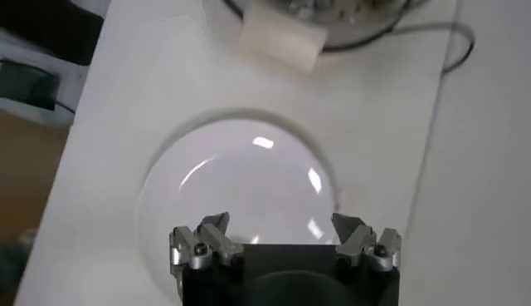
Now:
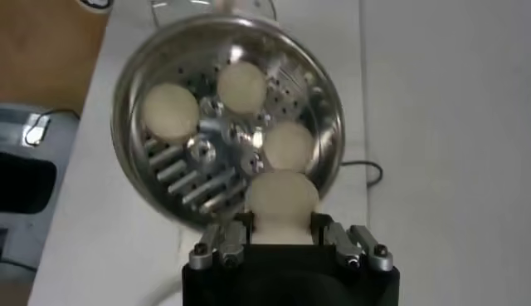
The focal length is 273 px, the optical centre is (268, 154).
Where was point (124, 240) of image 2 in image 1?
[173, 59]
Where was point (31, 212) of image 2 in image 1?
[80, 63]
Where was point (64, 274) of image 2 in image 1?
[112, 79]
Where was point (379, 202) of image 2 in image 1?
[458, 84]
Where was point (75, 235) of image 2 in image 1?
[124, 43]
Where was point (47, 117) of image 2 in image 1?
out of view
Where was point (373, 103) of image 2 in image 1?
out of view
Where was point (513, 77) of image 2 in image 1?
out of view
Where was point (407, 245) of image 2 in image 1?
[477, 139]
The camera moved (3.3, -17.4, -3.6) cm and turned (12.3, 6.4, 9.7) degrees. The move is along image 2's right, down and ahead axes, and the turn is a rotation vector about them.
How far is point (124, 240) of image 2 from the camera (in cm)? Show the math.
Match in image 1: (173, 59)
Lens distortion: small
With the camera's turn undone = (173, 59) rotated by (-12.3, -6.4, -9.7) degrees = (132, 138)
Disparity in y = 138 - 240 = -102 px
Pixels from centre = 138 - 154 = -16 px
Depth = (focal length · move down - pixels from centre · move ahead) / disparity = (273 · (-17.4) - (-16) · (-3.6)) / (-102) = (-4750.2 - 57.6) / (-102) = -4807.8 / (-102) = 47.1 cm
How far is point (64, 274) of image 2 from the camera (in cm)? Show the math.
Match in image 1: (112, 79)
Lens distortion: small
With the camera's turn undone = (112, 79) rotated by (-12.3, -6.4, -9.7) degrees = (67, 167)
Disparity in y = 167 - 274 = -107 px
Pixels from centre = 167 - 154 = 13 px
Depth = (focal length · move down - pixels from centre · move ahead) / disparity = (273 · (-17.4) - 13 · (-3.6)) / (-107) = (-4750.2 - (-46.8)) / (-107) = -4703.4 / (-107) = 44.0 cm
